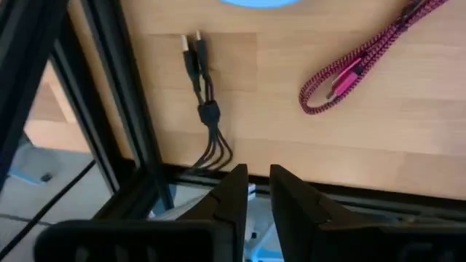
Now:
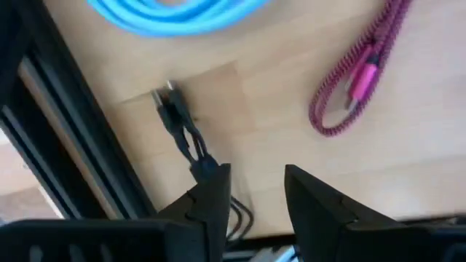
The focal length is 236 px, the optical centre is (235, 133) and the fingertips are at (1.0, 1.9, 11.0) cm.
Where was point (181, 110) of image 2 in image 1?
[202, 58]
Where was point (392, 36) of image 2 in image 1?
[377, 55]
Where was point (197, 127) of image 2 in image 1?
[211, 76]
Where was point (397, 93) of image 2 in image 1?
[367, 97]
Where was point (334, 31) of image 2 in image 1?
[343, 35]
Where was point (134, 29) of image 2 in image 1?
out of view
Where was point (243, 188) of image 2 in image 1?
[231, 132]
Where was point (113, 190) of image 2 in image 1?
[125, 106]
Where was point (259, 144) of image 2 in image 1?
[255, 103]
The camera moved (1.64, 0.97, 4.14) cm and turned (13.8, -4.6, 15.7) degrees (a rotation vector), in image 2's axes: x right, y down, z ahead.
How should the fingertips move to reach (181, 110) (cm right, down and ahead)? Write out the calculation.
In image 1: (202, 58)
Lens distortion: small
Without the rotation = (202, 58) rotated by (-13.8, 4.6, -15.7) degrees = (211, 125)
Parallax in x = 211 - 181 = 30 px
Pixels from centre = 211 - 235 = -24 px
Depth = (focal length · move right - pixels from centre · move ahead) / parallax = (236 · 1.64 - (-24) · 4.14) / 30 = (387.04 - (-99.36)) / 30 = 486.4 / 30 = 16.2 cm
Right of the camera = (x - centre x) · depth / focal length = (181 - 235) · 16.2 / 236 = -3.7 cm
Down from the camera = (y - centre y) · depth / focal length = (110 - 133) · 16.2 / 236 = -1.6 cm
Offset = (right, down, depth) - fingertips = (-3.7, -1.6, 16.2) - (1.0, 1.9, 11.0) = (-4.7, -3.5, 5.2) cm
Would the fingertips close on that exact spot? no
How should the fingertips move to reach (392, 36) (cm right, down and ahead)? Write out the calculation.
In image 1: (377, 55)
Lens distortion: small
Without the rotation = (377, 55) rotated by (-13.8, 4.6, -15.7) degrees = (374, 75)
Parallax in y = 75 - 36 = 39 px
Pixels from centre = 75 - 133 = -58 px
Depth = (focal length · move down - pixels from centre · move ahead) / parallax = (236 · 0.97 - (-58) · 4.14) / 39 = (228.92 - (-240.12)) / 39 = 469.04 / 39 = 12.0 cm
Right of the camera = (x - centre x) · depth / focal length = (392 - 235) · 12.0 / 236 = 8.0 cm
Down from the camera = (y - centre y) · depth / focal length = (36 - 133) · 12.0 / 236 = -4.9 cm
Offset = (right, down, depth) - fingertips = (8.0, -4.9, 12.0) - (1.0, 1.9, 11.0) = (7.0, -6.8, 1.0) cm
Would the fingertips close on that exact spot? no
